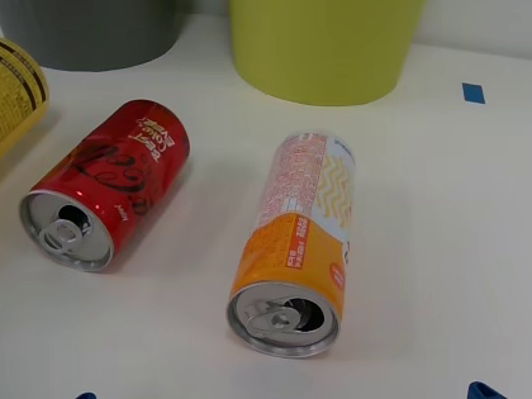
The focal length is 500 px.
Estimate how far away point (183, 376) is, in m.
0.23
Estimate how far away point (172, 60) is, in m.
0.46
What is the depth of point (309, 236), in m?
0.23
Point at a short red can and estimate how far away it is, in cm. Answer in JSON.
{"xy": [89, 208], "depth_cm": 24.1}
